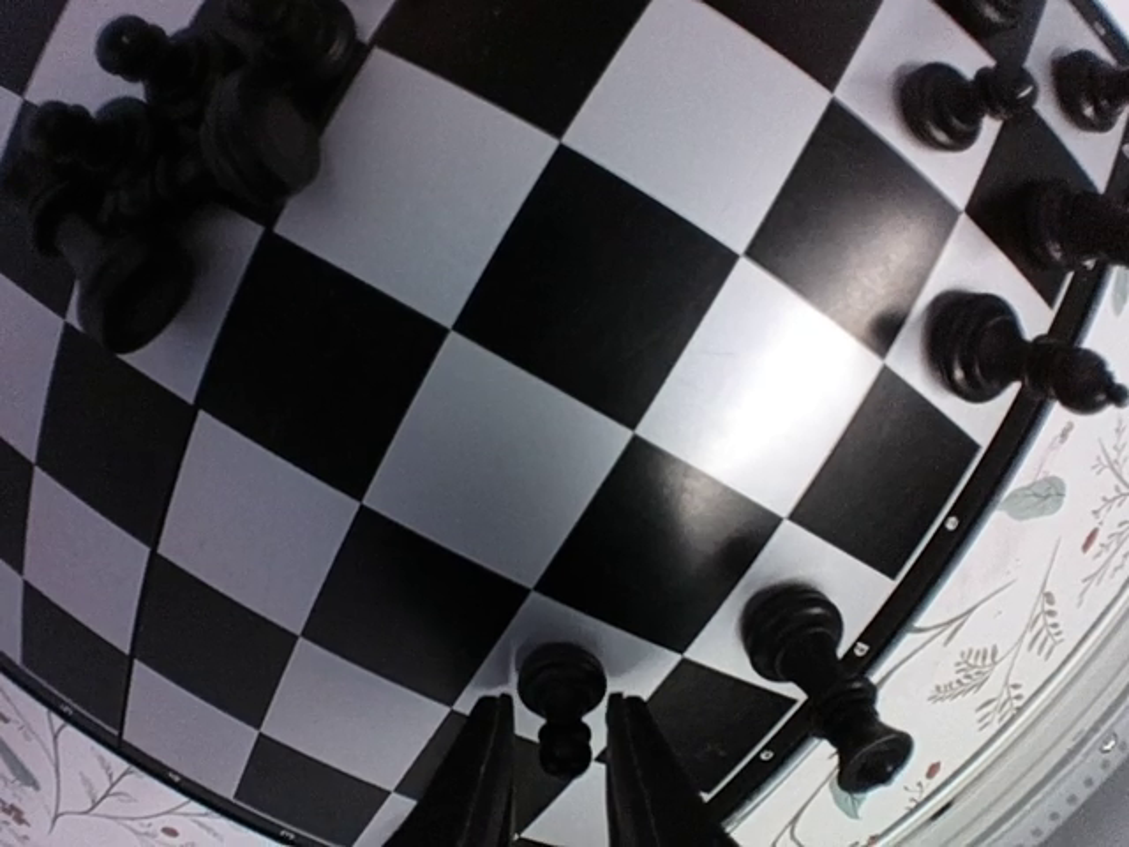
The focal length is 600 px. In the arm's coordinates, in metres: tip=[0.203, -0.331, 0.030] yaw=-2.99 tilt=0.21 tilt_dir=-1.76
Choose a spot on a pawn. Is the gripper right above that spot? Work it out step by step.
Pawn: pixel (946, 106)
Where the gripper would land: (561, 719)
Gap right in the image ≈ 0.062 m
Gap up in the image ≈ 0.102 m
Image right, in the arm's axes = (cos(yaw), sin(yaw)) = (cos(-2.99), sin(-2.99)) = (-0.989, -0.151)
Image up, in the arm's axes = (-sin(yaw), cos(yaw)) = (0.151, -0.989)
Move = gap right * image right + gap up * image up = 0.062 * (-0.989, -0.151) + 0.102 * (0.151, -0.989) = (-0.046, -0.110) m
Target = tip + move = (0.203, -0.331) + (-0.046, -0.110) = (0.157, -0.441) m
Distance to move = sqrt((-0.046)^2 + (-0.110)^2) = 0.119 m
Lined up (within 0.02 m)? 0.119 >= 0.02, so no
